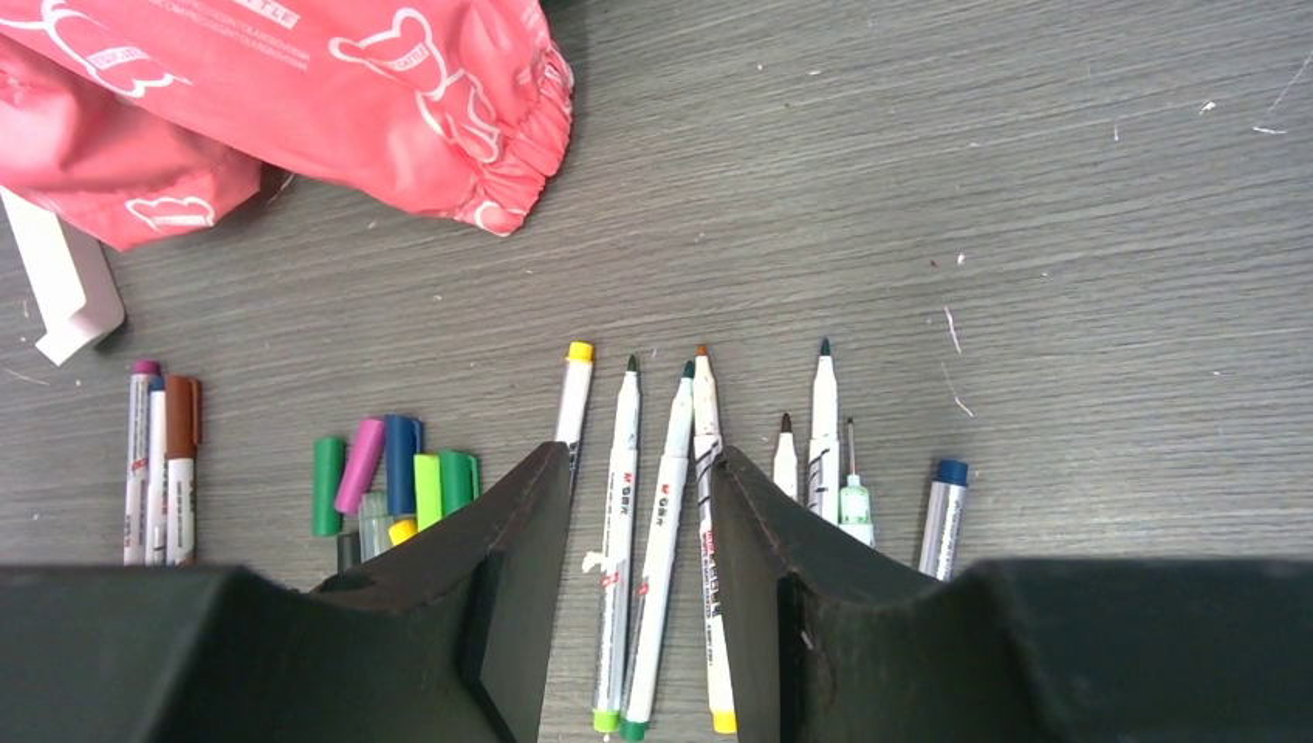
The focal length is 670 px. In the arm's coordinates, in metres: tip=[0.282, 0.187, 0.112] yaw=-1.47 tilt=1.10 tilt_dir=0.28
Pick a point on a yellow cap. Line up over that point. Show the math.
Yellow cap: pixel (581, 349)
Going straight down, the gripper lands at: (728, 480)
Error right in the picture ≈ -0.053 m
Error up in the picture ≈ 0.050 m
Picture right, in the arm's axes = (cos(yaw), sin(yaw)) = (cos(-1.47), sin(-1.47)) = (0.101, -0.995)
Picture up, in the arm's axes = (-sin(yaw), cos(yaw)) = (0.995, 0.101)
Move = error right × picture right + error up × picture up = -0.053 × (0.101, -0.995) + 0.050 × (0.995, 0.101) = (0.044, 0.058) m
Target = tip + move = (0.282, 0.187) + (0.044, 0.058) = (0.326, 0.245) m
Distance to move = √(0.044² + 0.058²) = 0.073 m
Lined up before moving (within 0.02 m)? 0.073 ≥ 0.02, so no
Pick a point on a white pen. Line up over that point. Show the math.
White pen: pixel (663, 533)
Going straight down, the gripper lands at: (728, 480)
Error right in the picture ≈ -0.023 m
Error up in the picture ≈ -0.019 m
Picture right, in the arm's axes = (cos(yaw), sin(yaw)) = (cos(-1.47), sin(-1.47)) = (0.101, -0.995)
Picture up, in the arm's axes = (-sin(yaw), cos(yaw)) = (0.995, 0.101)
Move = error right × picture right + error up × picture up = -0.023 × (0.101, -0.995) + (-0.019) × (0.995, 0.101) = (-0.021, 0.021) m
Target = tip + move = (0.282, 0.187) + (-0.021, 0.021) = (0.261, 0.208) m
Distance to move = √((-0.021)² + 0.021²) = 0.030 m
Lined up before moving (within 0.02 m)? 0.030 ≥ 0.02, so no
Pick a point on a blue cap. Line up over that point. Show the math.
Blue cap: pixel (949, 472)
Going straight down, the gripper lands at: (728, 480)
Error right in the picture ≈ 0.072 m
Error up in the picture ≈ 0.001 m
Picture right, in the arm's axes = (cos(yaw), sin(yaw)) = (cos(-1.47), sin(-1.47)) = (0.101, -0.995)
Picture up, in the arm's axes = (-sin(yaw), cos(yaw)) = (0.995, 0.101)
Move = error right × picture right + error up × picture up = 0.072 × (0.101, -0.995) + 0.001 × (0.995, 0.101) = (0.008, -0.072) m
Target = tip + move = (0.282, 0.187) + (0.008, -0.072) = (0.290, 0.115) m
Distance to move = √(0.008² + (-0.072)²) = 0.072 m
Lined up before moving (within 0.02 m)? 0.072 ≥ 0.02, so no
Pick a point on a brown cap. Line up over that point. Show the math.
Brown cap: pixel (180, 386)
Going straight down, the gripper lands at: (728, 480)
Error right in the picture ≈ -0.261 m
Error up in the picture ≈ 0.046 m
Picture right, in the arm's axes = (cos(yaw), sin(yaw)) = (cos(-1.47), sin(-1.47)) = (0.101, -0.995)
Picture up, in the arm's axes = (-sin(yaw), cos(yaw)) = (0.995, 0.101)
Move = error right × picture right + error up × picture up = -0.261 × (0.101, -0.995) + 0.046 × (0.995, 0.101) = (0.019, 0.264) m
Target = tip + move = (0.282, 0.187) + (0.019, 0.264) = (0.301, 0.451) m
Distance to move = √(0.019² + 0.264²) = 0.265 m
Lined up before moving (within 0.02 m)? 0.265 ≥ 0.02, so no
